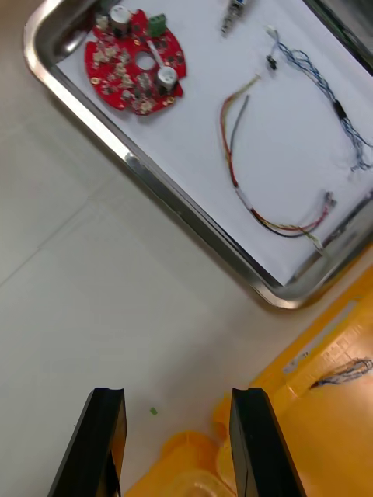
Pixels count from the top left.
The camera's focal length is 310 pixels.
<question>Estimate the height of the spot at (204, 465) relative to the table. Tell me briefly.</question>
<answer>Its height is 57 mm.</answer>
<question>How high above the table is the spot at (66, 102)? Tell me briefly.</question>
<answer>It's 16 mm up.</answer>
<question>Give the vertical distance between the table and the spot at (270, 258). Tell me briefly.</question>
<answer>Its height is 0 mm.</answer>
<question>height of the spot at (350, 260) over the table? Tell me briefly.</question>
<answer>Its height is 28 mm.</answer>
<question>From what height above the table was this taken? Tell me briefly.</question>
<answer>It's 297 mm up.</answer>
